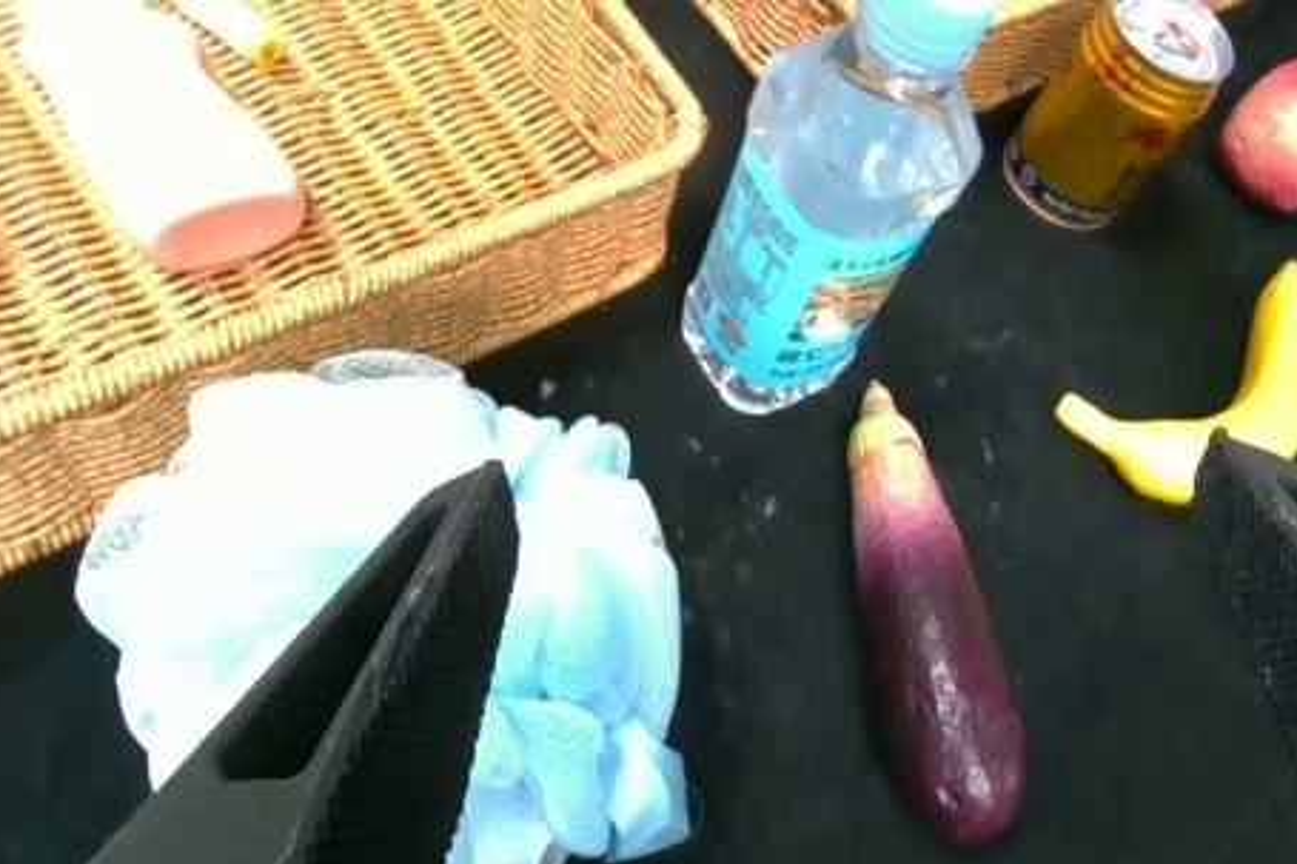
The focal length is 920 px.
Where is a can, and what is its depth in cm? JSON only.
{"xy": [1130, 89], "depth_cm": 38.8}
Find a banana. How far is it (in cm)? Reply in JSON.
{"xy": [1155, 446], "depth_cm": 37.9}
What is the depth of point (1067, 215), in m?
0.445
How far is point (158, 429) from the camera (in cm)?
25.1
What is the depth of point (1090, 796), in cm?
32.4
